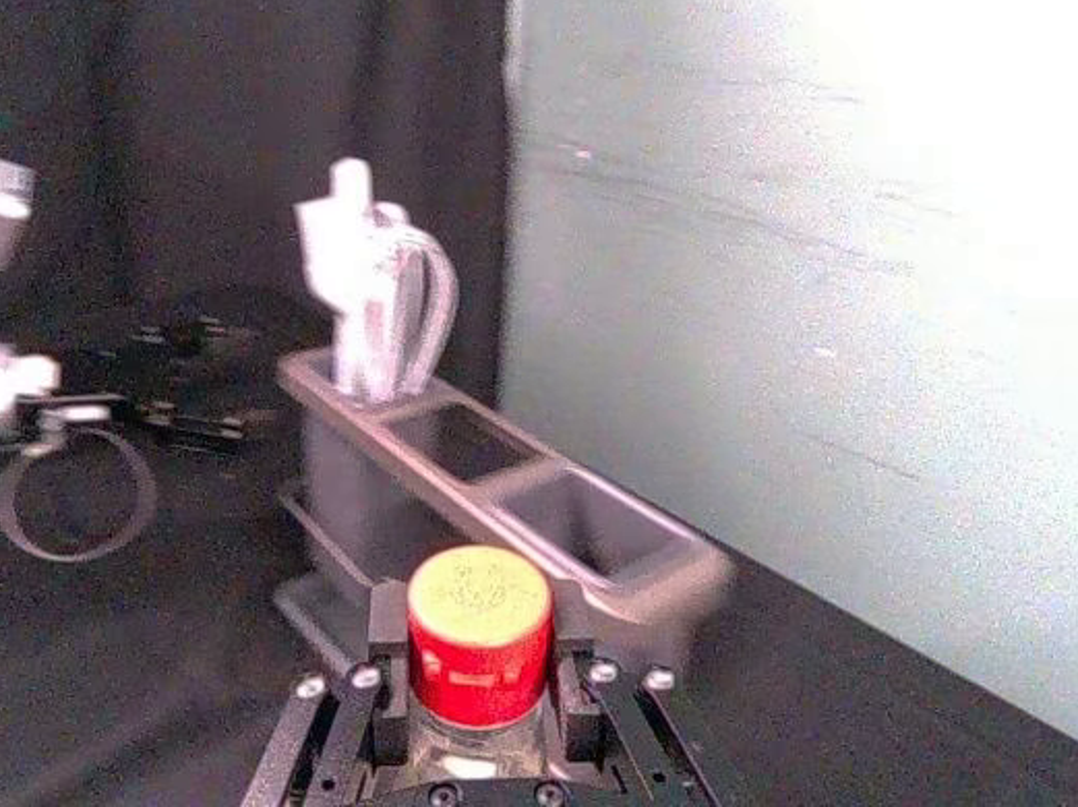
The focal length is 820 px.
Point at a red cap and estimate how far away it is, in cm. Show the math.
Pixel: (478, 601)
Edge pixels: (480, 547), (480, 727)
Apparent span = 727 - 547 = 180 px
Real span ≈ 3.0 cm
Depth = focal length · real span / apparent span = 820 · 3.0 / 180 = 13.7 cm
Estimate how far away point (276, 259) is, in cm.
101.8
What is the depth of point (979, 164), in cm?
65.2
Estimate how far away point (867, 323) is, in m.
0.746
